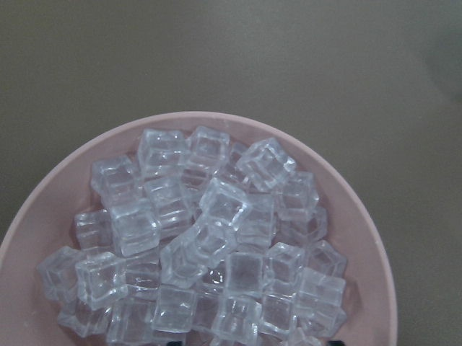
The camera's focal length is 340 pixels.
The span of the ice near <102, 285> from edge to edge is 0.026 m.
The camera sees the ice near <102, 285> at a depth of 0.191 m.
